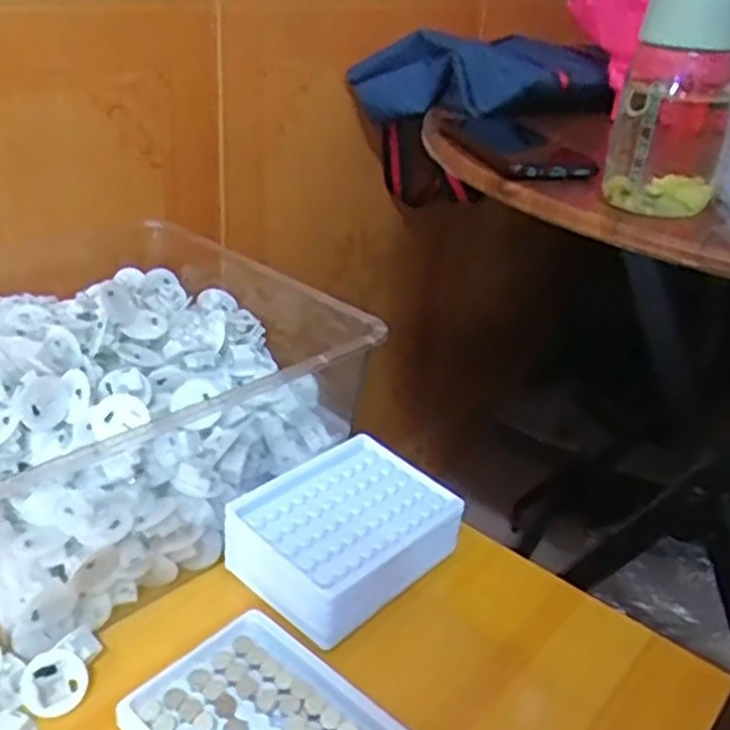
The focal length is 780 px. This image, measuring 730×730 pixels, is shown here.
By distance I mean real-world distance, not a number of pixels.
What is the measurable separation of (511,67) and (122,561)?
21.36 inches

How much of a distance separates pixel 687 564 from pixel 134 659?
994mm

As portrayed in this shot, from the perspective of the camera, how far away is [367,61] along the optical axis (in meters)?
0.804

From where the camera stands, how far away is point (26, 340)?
19.73 inches

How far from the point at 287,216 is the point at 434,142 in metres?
0.210

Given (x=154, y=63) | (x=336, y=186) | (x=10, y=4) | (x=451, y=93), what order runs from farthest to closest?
1. (x=336, y=186)
2. (x=451, y=93)
3. (x=154, y=63)
4. (x=10, y=4)

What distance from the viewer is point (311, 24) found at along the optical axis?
29.88 inches

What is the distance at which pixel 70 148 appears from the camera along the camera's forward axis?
0.649m

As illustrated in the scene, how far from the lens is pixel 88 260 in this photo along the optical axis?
690 mm

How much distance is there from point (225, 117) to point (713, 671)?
614 mm

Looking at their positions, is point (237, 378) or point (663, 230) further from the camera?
point (237, 378)

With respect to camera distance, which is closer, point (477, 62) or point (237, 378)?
point (237, 378)

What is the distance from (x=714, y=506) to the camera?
0.751 m

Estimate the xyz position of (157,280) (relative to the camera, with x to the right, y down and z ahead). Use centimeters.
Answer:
(-17.8, -7.2, 66.7)

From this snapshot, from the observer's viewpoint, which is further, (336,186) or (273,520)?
(336,186)

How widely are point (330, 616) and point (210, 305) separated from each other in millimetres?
279

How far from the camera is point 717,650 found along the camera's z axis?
1.127 meters

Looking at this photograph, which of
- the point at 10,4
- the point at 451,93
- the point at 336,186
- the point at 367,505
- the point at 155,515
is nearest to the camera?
the point at 155,515

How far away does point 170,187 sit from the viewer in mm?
726

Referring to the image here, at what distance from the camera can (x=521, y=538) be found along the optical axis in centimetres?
132.1

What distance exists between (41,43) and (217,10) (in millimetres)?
164

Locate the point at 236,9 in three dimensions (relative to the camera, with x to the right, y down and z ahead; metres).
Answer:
(-0.116, -0.322, 0.703)

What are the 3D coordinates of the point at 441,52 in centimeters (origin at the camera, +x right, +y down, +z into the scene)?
(7.3, -29.9, 74.4)
